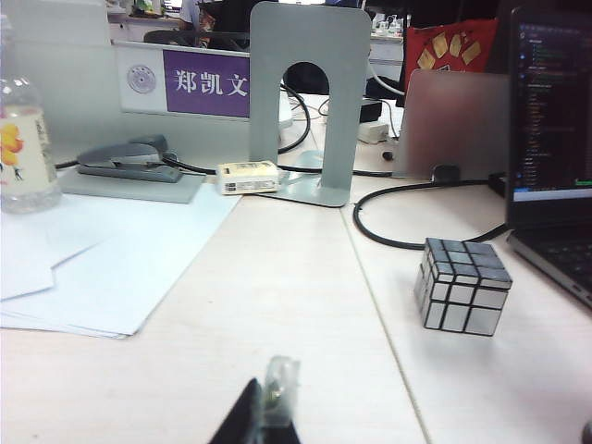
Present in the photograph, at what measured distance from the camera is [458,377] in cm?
30.8

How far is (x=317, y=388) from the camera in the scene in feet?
0.955

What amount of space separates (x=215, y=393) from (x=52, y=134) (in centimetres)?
49.3

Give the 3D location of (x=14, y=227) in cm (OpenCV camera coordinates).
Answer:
(-30.3, 0.7, 44.6)

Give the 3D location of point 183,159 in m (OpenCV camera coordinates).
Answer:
(-0.171, -0.089, 0.613)

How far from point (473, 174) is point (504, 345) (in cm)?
37.5

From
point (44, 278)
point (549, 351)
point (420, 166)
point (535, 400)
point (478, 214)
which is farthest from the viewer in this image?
point (420, 166)

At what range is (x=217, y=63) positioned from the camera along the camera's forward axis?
0.546 meters

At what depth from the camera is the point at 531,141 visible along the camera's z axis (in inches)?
17.69

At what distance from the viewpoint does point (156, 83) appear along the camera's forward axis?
1.823 ft

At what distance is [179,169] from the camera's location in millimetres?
598

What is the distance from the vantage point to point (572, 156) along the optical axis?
46.0cm

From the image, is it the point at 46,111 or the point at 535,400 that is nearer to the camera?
the point at 535,400

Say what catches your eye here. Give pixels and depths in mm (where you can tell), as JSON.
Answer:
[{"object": "laptop", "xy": [551, 139], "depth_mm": 452}, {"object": "stapler", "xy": [129, 156], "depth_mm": 553}, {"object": "silver mirror cube", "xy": [462, 287]}, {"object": "grey bookend", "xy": [310, 93]}, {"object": "black cable", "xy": [400, 244]}]

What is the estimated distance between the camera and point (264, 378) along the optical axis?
0.949ft

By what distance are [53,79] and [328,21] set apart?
1.211 ft

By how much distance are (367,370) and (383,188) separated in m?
0.351

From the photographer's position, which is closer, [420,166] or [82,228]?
[82,228]
